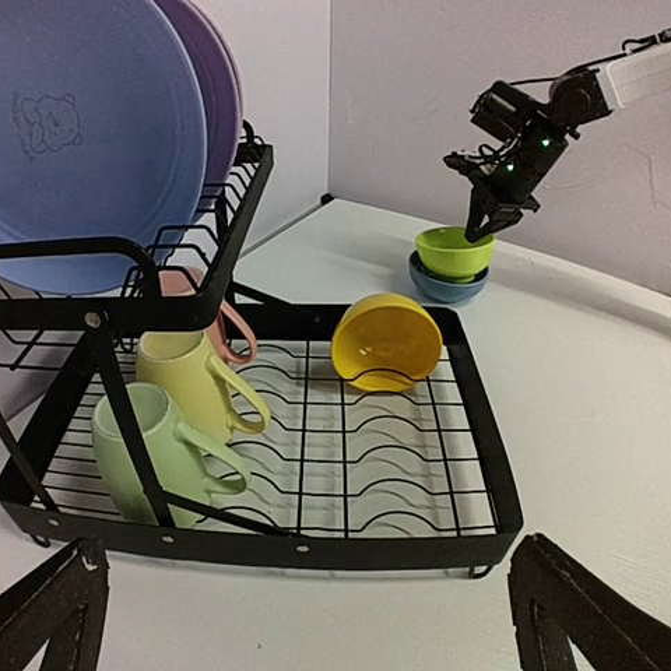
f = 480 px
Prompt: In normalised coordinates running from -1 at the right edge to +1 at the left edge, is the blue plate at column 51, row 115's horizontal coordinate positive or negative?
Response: Positive.

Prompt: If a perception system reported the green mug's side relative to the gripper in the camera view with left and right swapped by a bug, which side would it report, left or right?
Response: Right.

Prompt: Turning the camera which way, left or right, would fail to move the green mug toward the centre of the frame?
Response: Right.

